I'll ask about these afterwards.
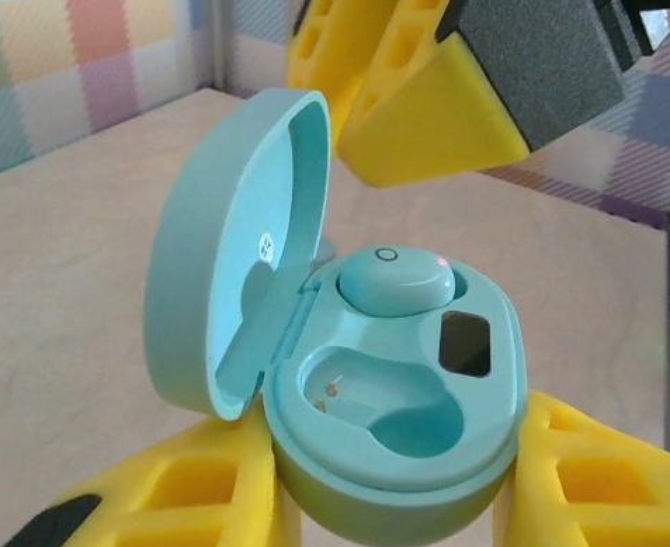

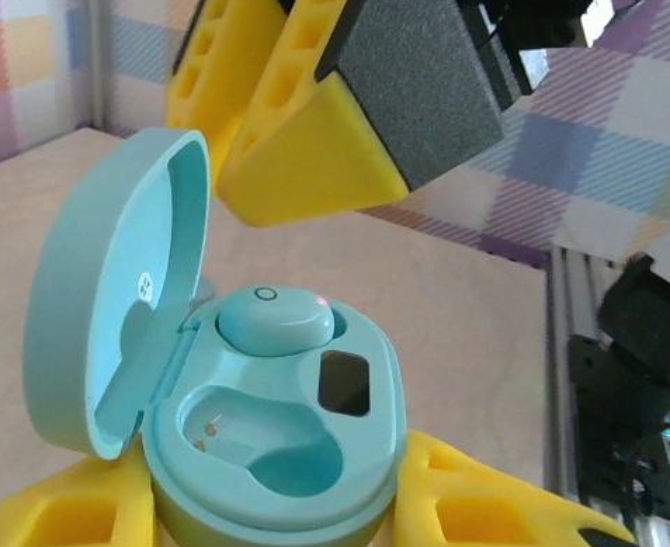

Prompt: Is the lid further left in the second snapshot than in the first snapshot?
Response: yes

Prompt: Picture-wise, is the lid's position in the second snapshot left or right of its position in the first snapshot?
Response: left

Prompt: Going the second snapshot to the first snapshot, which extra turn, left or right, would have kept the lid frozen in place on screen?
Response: right

